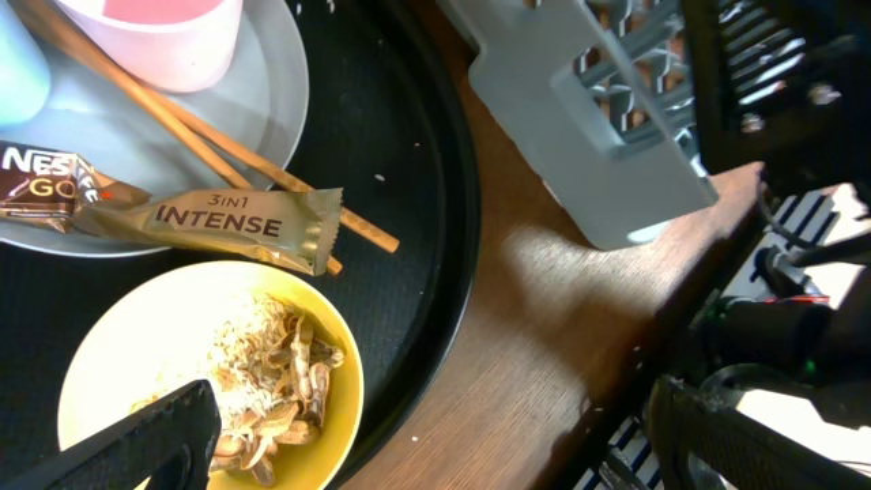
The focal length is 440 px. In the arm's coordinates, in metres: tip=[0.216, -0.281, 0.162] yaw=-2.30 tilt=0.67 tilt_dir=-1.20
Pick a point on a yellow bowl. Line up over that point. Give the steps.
Yellow bowl: pixel (150, 332)
Going straight down, the gripper lands at: (345, 346)
Offset right in the image ≈ -0.087 m
Offset up in the image ≈ 0.006 m
Image right, in the arm's axes = (cos(yaw), sin(yaw)) = (cos(-2.30), sin(-2.30)) = (-0.666, -0.746)
Image up, in the arm's axes = (-sin(yaw), cos(yaw)) = (0.746, -0.666)
Move = offset right · image right + offset up · image up = -0.087 · (-0.666, -0.746) + 0.006 · (0.746, -0.666) = (0.062, 0.061) m
New position = tip + move = (0.216, -0.281) + (0.062, 0.061) = (0.278, -0.220) m
Length of the move = √(0.062² + 0.061²) = 0.087 m
Lined up to begin with (within 0.02 m)? 0.087 ≥ 0.02, so no
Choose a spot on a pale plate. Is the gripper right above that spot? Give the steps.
Pale plate: pixel (91, 123)
Going straight down, the gripper lands at: (345, 346)
Offset right in the image ≈ -0.125 m
Offset up in the image ≈ 0.108 m
Image right, in the arm's axes = (cos(yaw), sin(yaw)) = (cos(-2.30), sin(-2.30)) = (-0.666, -0.746)
Image up, in the arm's axes = (-sin(yaw), cos(yaw)) = (0.746, -0.666)
Move = offset right · image right + offset up · image up = -0.125 · (-0.666, -0.746) + 0.108 · (0.746, -0.666) = (0.164, 0.021) m
New position = tip + move = (0.216, -0.281) + (0.164, 0.021) = (0.380, -0.260) m
Length of the move = √(0.164² + 0.021²) = 0.165 m
Lined up (within 0.02 m)? 0.165 ≥ 0.02, so no
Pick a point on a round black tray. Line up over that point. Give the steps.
Round black tray: pixel (385, 144)
Going straight down, the gripper lands at: (345, 346)
Offset right in the image ≈ 0.027 m
Offset up in the image ≈ 0.118 m
Image right, in the arm's axes = (cos(yaw), sin(yaw)) = (cos(-2.30), sin(-2.30)) = (-0.666, -0.746)
Image up, in the arm's axes = (-sin(yaw), cos(yaw)) = (0.746, -0.666)
Move = offset right · image right + offset up · image up = 0.027 · (-0.666, -0.746) + 0.118 · (0.746, -0.666) = (0.070, -0.099) m
New position = tip + move = (0.216, -0.281) + (0.070, -0.099) = (0.286, -0.380) m
Length of the move = √(0.070² + (-0.099)²) = 0.121 m
Lined up to begin with (within 0.02 m)? 0.121 ≥ 0.02, so no
